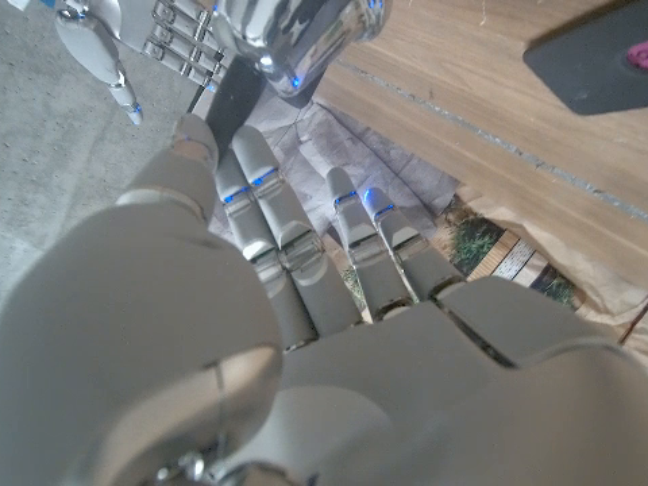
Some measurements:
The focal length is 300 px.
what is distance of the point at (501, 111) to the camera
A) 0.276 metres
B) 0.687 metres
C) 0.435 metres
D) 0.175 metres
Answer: A) 0.276 metres
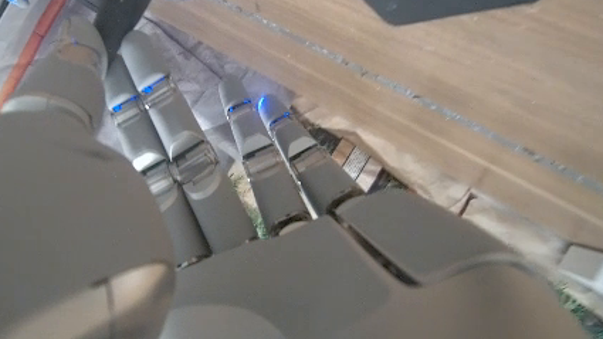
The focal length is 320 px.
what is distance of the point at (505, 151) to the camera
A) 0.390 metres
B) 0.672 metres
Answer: A) 0.390 metres
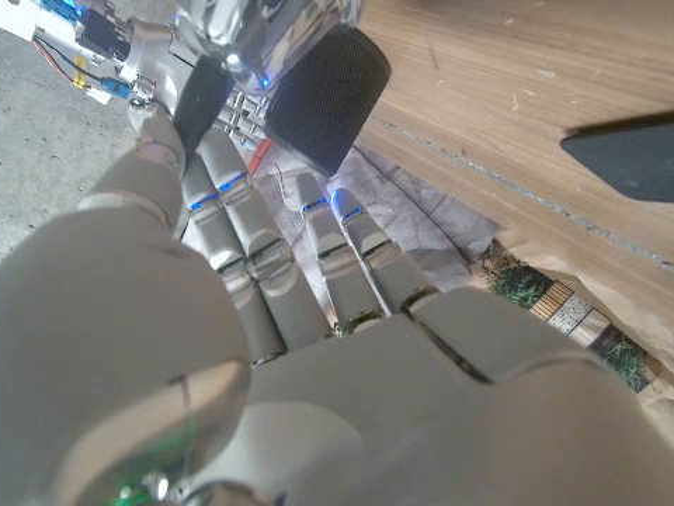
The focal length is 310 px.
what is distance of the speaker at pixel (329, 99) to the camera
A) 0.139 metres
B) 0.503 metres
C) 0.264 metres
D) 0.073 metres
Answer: C) 0.264 metres
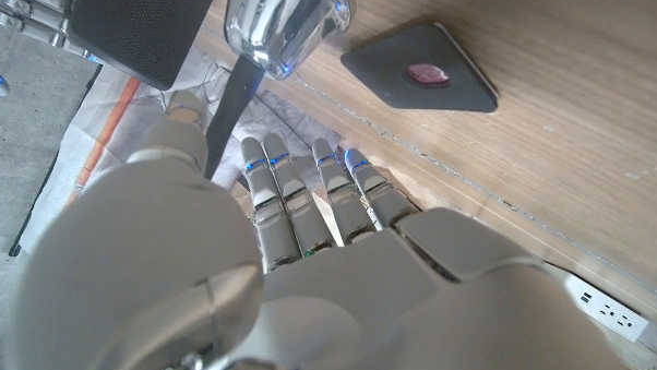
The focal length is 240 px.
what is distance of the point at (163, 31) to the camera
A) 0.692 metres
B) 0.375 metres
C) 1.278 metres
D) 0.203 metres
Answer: D) 0.203 metres
